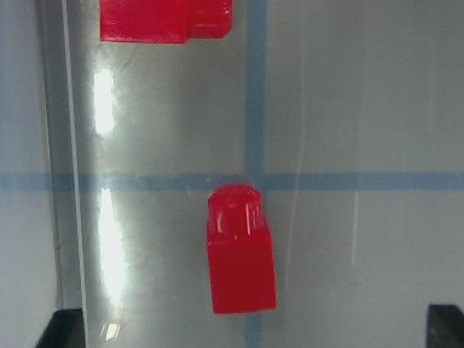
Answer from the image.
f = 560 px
Measured from the fingertips, the red block near column 242, row 265 is 4 inches away.
